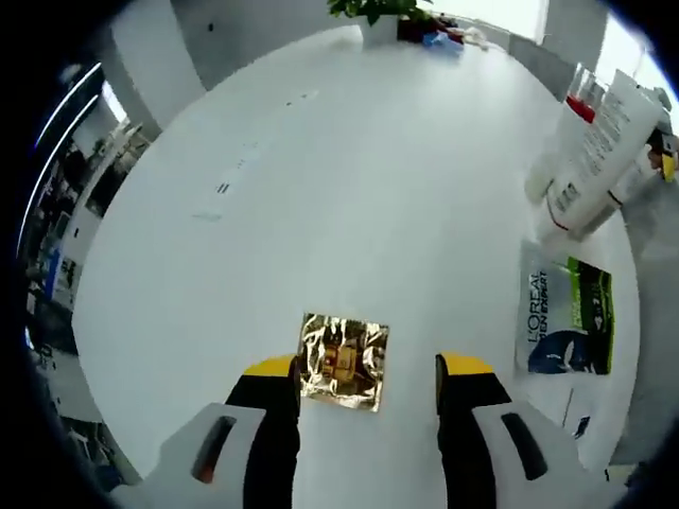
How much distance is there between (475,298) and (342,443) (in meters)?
0.147

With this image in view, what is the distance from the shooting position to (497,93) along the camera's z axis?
303 mm

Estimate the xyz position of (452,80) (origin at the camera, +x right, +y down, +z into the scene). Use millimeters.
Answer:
(190, -377, 324)

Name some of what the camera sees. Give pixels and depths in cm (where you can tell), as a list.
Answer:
- white table (350,179): 21.2 cm
- crumpled gold foil sachet (341,361): 14.7 cm
- small card (578,408)

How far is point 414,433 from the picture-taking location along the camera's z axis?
0.120 m

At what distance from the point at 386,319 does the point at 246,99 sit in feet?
1.760

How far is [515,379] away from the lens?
12.5 cm

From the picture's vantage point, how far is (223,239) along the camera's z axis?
19.9 cm

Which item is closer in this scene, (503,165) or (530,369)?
(530,369)

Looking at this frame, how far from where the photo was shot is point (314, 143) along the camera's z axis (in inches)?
9.59

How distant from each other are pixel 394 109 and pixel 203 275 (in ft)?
1.048

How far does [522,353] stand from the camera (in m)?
0.131

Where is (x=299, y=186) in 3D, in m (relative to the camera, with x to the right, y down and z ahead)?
(-0.063, -0.077, 0.215)

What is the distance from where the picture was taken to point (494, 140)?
9.09 inches

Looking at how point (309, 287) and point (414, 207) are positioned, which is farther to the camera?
point (414, 207)

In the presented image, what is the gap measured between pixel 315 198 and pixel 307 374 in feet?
0.506

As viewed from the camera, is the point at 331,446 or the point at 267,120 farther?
the point at 267,120

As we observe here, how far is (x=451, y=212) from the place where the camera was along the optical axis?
0.616 feet
